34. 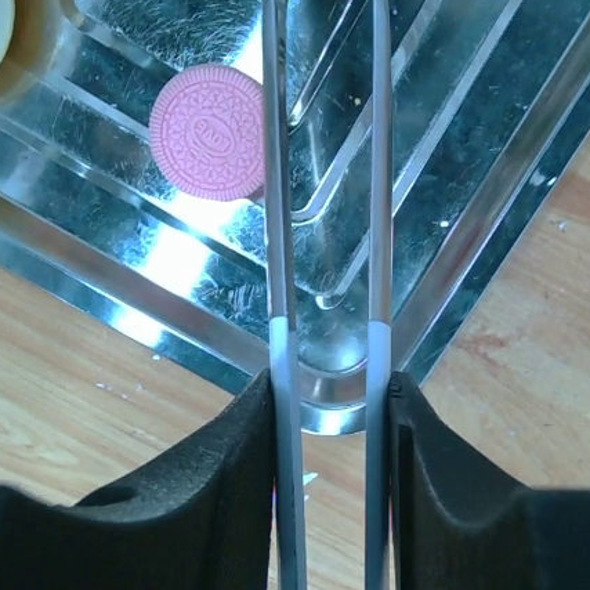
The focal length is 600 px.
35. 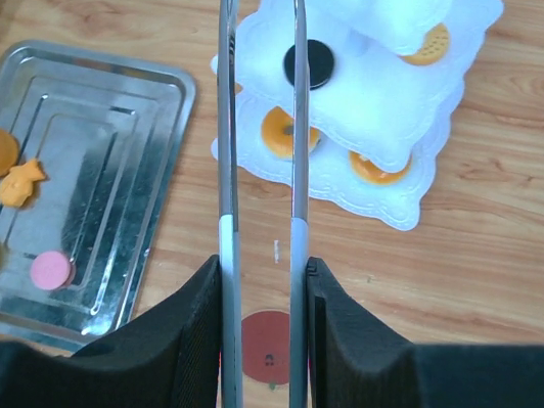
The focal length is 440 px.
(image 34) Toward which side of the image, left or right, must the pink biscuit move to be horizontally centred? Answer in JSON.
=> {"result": "right"}
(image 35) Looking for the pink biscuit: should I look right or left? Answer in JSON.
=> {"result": "left"}
